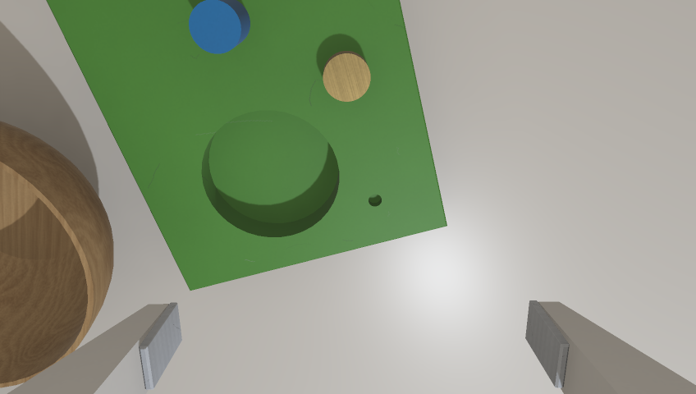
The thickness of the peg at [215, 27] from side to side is 16 millimeters.
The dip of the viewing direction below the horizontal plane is 65 deg.
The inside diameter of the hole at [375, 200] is 5 millimeters.
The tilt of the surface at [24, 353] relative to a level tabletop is 81 deg.
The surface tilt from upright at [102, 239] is 7 deg.
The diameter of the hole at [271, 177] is 53 millimeters.
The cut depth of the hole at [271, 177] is 13 millimeters.
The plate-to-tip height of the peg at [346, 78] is 7 millimeters.
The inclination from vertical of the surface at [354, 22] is 90 deg.
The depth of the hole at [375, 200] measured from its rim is 3 millimeters.
